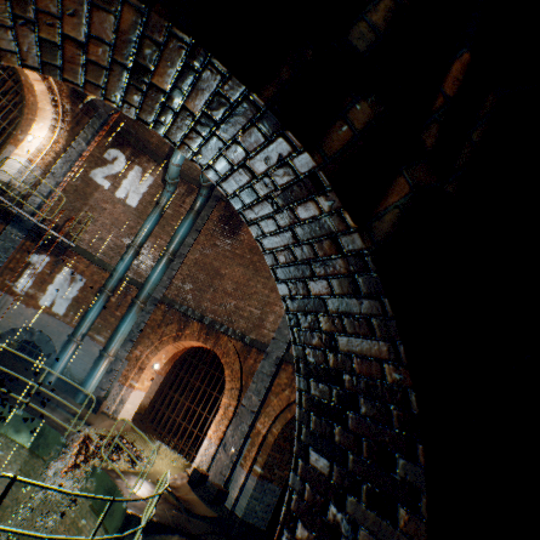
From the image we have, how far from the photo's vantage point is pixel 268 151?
139 cm

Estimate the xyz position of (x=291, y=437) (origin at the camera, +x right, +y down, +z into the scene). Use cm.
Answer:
(56, 477, 1183)

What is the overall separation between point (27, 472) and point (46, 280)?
6.29 m

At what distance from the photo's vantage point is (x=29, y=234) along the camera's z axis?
13.2 metres

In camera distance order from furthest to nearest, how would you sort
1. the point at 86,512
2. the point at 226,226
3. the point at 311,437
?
1. the point at 226,226
2. the point at 86,512
3. the point at 311,437

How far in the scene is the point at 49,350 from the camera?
13495 mm

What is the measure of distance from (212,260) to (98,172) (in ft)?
18.9

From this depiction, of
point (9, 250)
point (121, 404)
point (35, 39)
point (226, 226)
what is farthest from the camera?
point (226, 226)

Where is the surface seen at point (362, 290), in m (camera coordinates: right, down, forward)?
(0.33, 0.07, 1.48)

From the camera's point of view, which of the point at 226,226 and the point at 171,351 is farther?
the point at 226,226

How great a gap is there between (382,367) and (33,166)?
1490 centimetres

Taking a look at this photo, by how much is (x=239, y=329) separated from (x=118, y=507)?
662 centimetres

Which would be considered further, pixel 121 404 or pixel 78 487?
pixel 121 404

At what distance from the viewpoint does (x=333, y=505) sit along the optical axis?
1811mm

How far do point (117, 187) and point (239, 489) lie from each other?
37.5 feet

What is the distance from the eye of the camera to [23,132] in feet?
47.2

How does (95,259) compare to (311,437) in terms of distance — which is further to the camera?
(95,259)

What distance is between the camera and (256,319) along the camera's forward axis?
14.2 meters

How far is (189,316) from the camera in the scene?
14.8 m

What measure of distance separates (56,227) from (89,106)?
4889mm

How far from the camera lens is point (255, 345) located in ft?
44.5

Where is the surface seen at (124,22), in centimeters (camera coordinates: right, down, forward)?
(-46, -79, 112)

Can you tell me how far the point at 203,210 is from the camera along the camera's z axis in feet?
52.6
